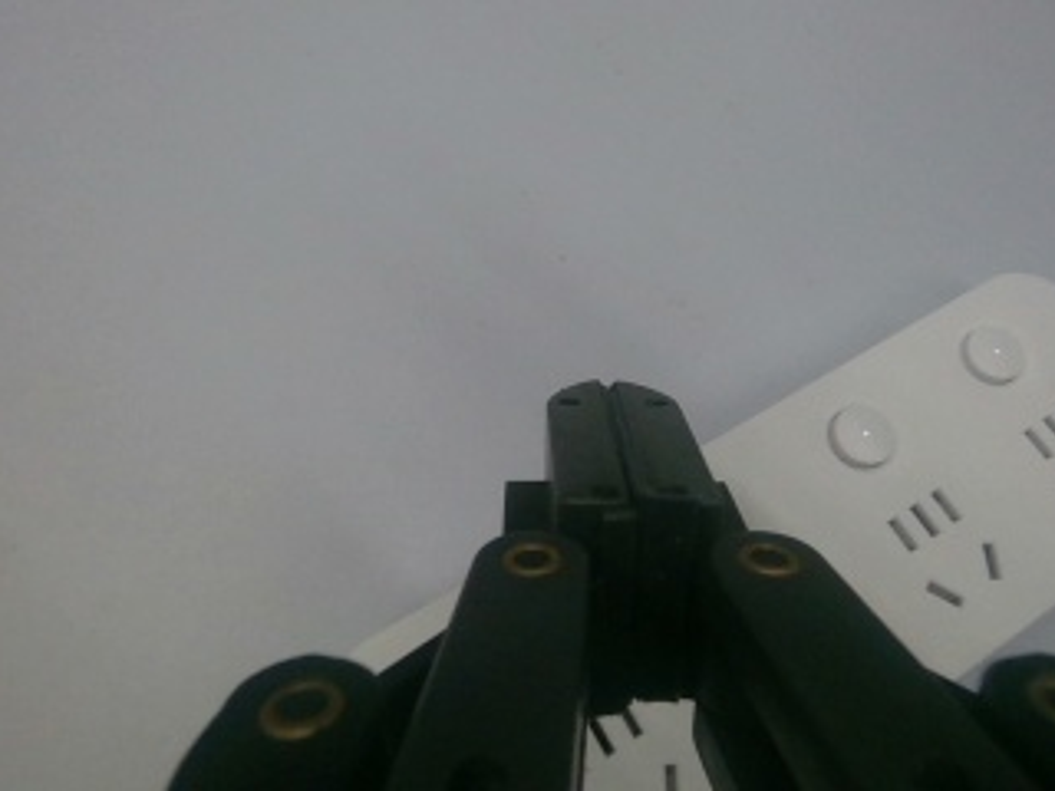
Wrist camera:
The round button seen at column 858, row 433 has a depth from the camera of 16.1 centimetres.
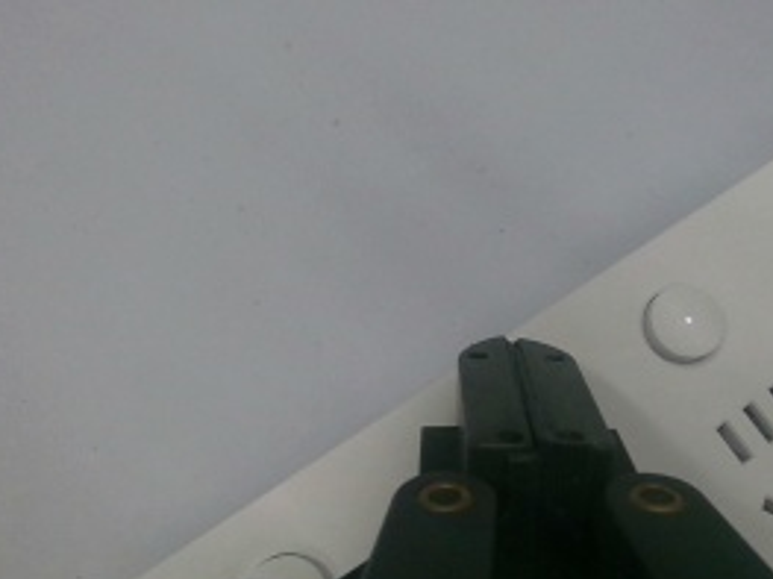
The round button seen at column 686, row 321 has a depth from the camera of 11.6 centimetres.
